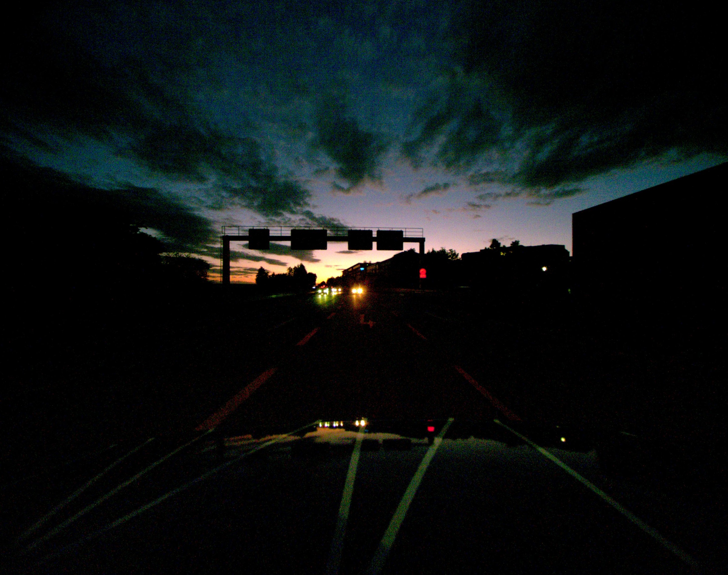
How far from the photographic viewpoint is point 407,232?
28069 millimetres

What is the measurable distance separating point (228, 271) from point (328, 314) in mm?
16983

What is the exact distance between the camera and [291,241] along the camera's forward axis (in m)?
28.3

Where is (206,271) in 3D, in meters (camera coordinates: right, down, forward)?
(-16.80, -2.02, 27.02)

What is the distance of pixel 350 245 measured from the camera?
28755 mm

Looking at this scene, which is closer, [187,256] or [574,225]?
[187,256]

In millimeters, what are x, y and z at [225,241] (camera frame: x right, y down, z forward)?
(-14981, -5169, 27303)

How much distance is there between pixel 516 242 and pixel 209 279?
158ft

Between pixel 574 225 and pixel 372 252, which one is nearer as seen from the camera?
pixel 372 252

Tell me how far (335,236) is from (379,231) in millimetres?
4860

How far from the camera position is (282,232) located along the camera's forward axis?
27586mm

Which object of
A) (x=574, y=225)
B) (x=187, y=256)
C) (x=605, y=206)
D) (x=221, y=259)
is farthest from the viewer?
(x=574, y=225)

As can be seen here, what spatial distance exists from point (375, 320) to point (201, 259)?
2176 centimetres

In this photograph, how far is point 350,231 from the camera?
27.8m

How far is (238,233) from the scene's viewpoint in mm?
27179

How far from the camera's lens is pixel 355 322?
12138mm

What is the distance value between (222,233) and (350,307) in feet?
55.3

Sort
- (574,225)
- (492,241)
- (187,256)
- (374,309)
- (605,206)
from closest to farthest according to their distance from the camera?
(374,309)
(187,256)
(605,206)
(574,225)
(492,241)

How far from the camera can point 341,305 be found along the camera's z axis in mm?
23269

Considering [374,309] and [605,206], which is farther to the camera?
[605,206]

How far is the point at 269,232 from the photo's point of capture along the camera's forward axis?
28.5 m

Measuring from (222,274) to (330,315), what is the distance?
18.1m

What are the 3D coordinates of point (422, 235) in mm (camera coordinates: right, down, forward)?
(6165, -5933, 27649)
